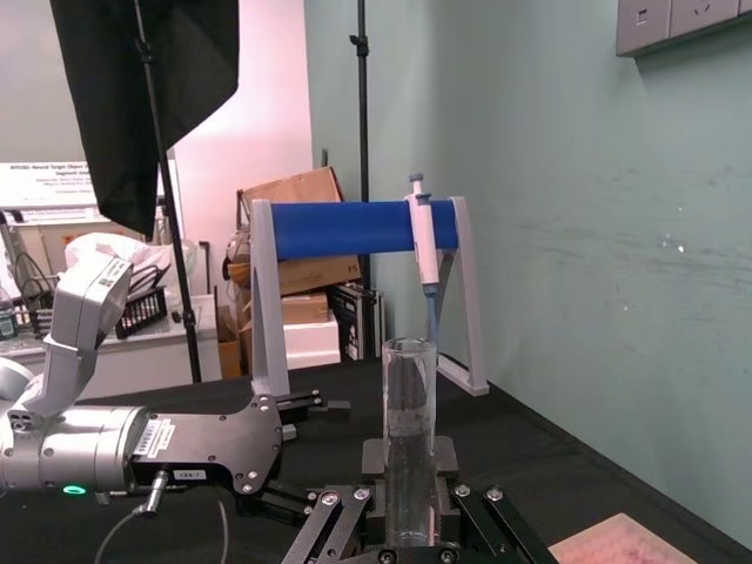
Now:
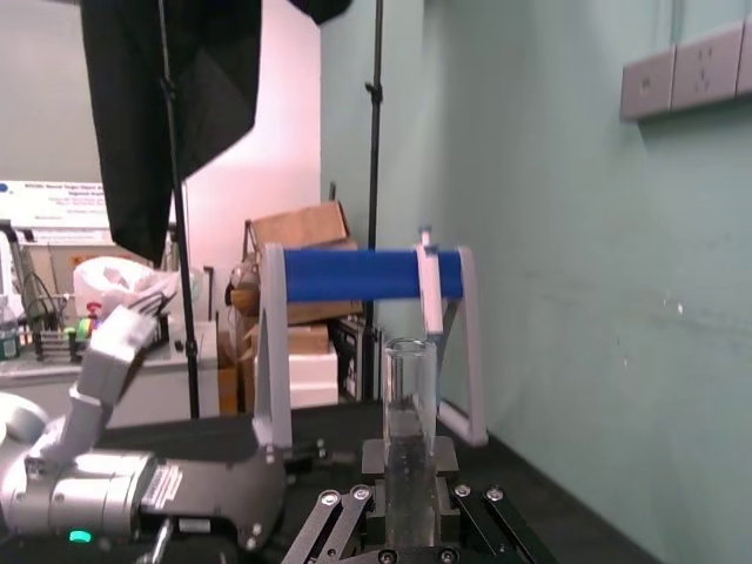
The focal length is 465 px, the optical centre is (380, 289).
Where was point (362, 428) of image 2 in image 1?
[361, 385]
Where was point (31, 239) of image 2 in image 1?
[20, 219]
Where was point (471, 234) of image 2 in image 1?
[466, 189]
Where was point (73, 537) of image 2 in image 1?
[67, 489]
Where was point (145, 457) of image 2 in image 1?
[135, 410]
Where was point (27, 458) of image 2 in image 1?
[11, 413]
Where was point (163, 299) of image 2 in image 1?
[158, 271]
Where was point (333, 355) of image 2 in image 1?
[333, 322]
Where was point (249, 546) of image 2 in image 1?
[245, 491]
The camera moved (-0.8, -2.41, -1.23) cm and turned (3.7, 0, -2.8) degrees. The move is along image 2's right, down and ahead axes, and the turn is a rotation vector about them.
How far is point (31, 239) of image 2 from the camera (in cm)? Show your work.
Same point in image 1: (20, 219)
Lens distortion: small
With the camera's turn undone = (20, 219) rotated by (-3.7, 0, 2.8) degrees = (26, 232)
Disparity in y = 232 - 239 = -7 px, too small to triangulate
Estimated depth ~ 166.1 cm
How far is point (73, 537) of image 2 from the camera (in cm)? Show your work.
Same point in image 1: (67, 489)
Lens distortion: small
With the camera's turn undone = (67, 489) rotated by (-3.7, 0, 2.8) degrees = (47, 509)
Disparity in y = 509 - 537 = -28 px
Pixels from centre = 509 - 289 = 220 px
Depth = (focal length * move down - pixels from centre * move ahead) / disparity = (465 * (-2.41) - 220 * (-1.23)) / (-28) = (-1120.65 - (-270.6)) / (-28) = -850.05 / (-28) = 30.4 cm
